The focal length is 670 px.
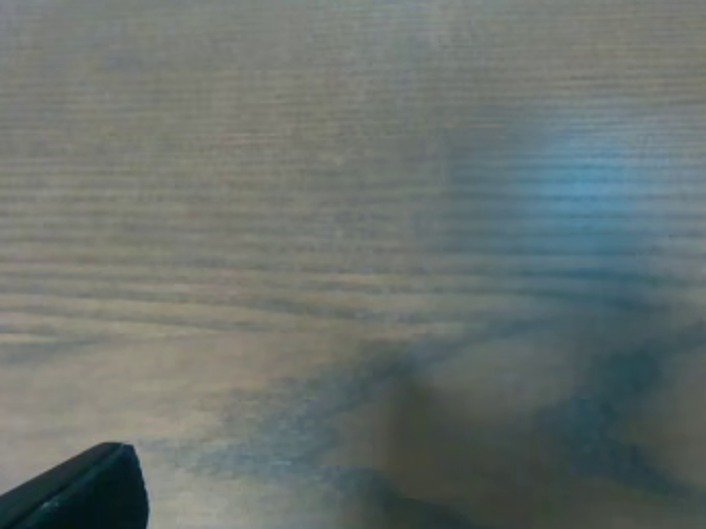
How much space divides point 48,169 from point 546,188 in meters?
0.188

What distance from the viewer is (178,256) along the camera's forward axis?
24.4 centimetres

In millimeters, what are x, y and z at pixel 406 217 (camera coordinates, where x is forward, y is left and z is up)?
(235, -20, 17)

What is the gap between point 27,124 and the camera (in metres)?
0.282

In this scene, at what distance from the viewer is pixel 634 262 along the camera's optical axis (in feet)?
0.697

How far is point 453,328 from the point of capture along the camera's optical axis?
214 millimetres

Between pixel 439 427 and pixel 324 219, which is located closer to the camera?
pixel 439 427

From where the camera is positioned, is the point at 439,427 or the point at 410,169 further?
the point at 410,169

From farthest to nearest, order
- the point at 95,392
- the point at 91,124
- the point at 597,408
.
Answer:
the point at 91,124, the point at 95,392, the point at 597,408

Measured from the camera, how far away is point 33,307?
9.64 inches

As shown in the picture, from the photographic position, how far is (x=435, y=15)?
0.273 meters

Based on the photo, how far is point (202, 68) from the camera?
0.918 feet

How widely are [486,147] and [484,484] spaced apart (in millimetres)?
118

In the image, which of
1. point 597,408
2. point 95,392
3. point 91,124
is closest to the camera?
point 597,408

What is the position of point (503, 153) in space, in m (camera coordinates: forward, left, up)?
(0.239, -0.055, 0.041)

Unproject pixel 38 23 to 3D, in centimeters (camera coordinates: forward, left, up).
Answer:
(30.7, 13.5, 10.5)

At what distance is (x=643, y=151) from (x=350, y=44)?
0.407 ft

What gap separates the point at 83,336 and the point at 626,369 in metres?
0.178

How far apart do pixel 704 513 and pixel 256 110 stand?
0.683 feet

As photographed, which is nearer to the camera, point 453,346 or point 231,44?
point 453,346

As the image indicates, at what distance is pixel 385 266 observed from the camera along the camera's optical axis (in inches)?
8.97

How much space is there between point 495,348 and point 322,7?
166mm

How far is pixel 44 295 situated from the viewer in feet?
0.808
